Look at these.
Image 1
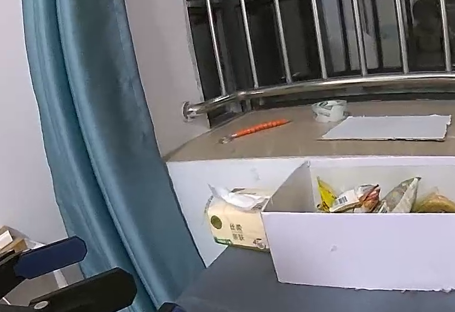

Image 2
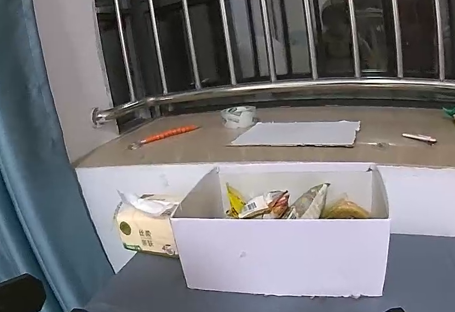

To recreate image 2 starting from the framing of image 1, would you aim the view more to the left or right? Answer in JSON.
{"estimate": "right"}
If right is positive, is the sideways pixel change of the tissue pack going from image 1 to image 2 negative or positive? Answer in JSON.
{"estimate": "negative"}
